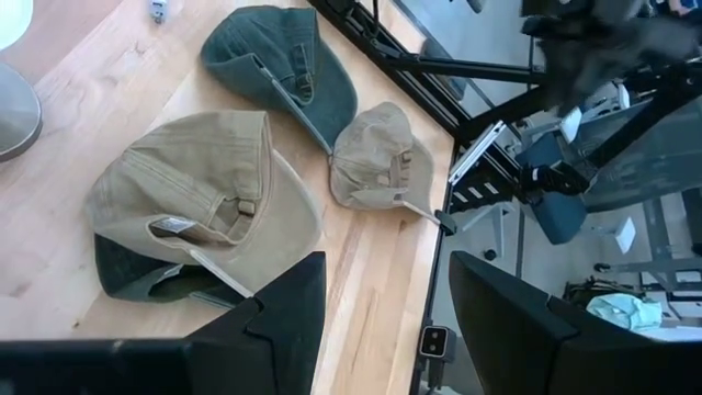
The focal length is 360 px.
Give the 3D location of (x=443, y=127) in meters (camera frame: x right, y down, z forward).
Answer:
(0.191, -0.155, 0.752)

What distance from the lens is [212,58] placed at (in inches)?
17.01

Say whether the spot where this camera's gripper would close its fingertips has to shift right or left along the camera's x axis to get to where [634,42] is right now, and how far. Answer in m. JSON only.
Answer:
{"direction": "right", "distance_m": 0.245}

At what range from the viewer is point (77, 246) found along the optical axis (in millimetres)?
322

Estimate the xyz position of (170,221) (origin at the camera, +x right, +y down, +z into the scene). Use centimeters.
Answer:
(-15.0, 1.6, 29.0)

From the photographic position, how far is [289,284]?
8.1cm

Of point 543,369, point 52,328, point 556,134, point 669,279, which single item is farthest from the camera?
point 669,279

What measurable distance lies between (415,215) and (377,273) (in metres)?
0.141

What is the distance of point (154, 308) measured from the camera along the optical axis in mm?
348

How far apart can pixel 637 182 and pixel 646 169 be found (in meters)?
0.104

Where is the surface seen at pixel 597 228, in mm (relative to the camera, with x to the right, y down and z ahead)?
(1254, 142, 1812)

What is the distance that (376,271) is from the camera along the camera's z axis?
0.540 metres

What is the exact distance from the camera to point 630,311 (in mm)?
2395

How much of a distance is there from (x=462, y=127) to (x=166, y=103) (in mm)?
566

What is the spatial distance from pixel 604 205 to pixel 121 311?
2175mm

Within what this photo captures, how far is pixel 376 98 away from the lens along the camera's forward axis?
640mm

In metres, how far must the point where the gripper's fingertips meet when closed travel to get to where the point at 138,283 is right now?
0.276

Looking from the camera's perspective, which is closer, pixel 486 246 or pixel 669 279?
pixel 486 246

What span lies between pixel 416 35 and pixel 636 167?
5.827 ft

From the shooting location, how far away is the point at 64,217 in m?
0.321

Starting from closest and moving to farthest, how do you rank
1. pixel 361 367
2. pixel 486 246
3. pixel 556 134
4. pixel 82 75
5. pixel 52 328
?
pixel 52 328, pixel 82 75, pixel 361 367, pixel 556 134, pixel 486 246

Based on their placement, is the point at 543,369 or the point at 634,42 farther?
the point at 634,42

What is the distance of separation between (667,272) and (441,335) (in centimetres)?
371.1

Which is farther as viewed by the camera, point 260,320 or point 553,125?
point 553,125

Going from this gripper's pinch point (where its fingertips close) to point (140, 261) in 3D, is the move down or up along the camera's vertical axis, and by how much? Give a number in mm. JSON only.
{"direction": "down", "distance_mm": 37}

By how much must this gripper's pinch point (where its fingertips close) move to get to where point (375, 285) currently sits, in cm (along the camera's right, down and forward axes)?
(2.3, 10.7, 42.2)

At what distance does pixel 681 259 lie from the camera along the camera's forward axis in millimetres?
2991
